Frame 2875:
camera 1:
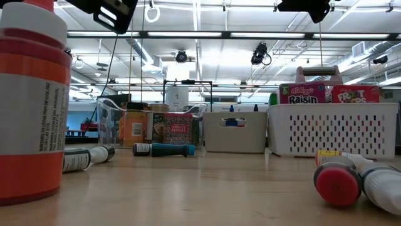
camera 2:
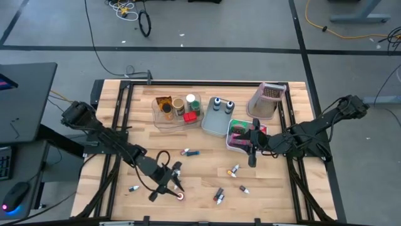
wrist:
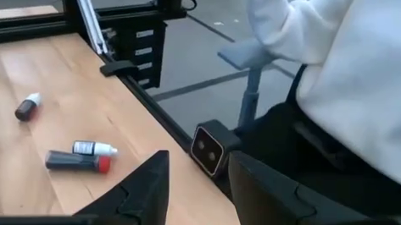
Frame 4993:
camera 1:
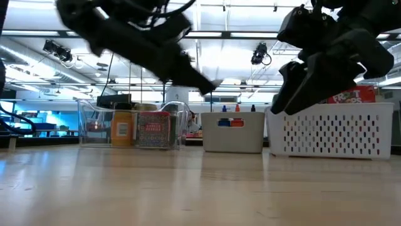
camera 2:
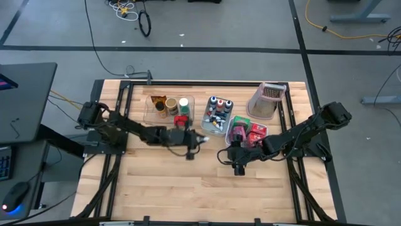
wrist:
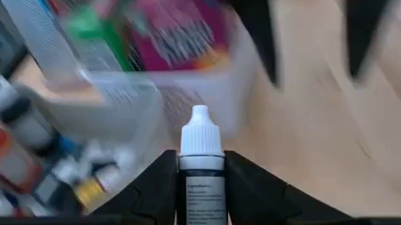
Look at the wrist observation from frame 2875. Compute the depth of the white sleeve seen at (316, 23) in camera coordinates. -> 64 cm.
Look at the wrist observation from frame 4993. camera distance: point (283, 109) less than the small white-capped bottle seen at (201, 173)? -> No.
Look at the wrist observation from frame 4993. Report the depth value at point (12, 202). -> 24 cm.
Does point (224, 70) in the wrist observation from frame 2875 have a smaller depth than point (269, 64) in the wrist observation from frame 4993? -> No.
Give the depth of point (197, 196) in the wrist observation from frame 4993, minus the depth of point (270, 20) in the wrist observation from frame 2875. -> -54 cm.
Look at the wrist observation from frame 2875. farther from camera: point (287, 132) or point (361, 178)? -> Point (287, 132).
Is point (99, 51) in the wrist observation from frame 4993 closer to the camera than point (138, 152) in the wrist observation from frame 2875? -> Yes.
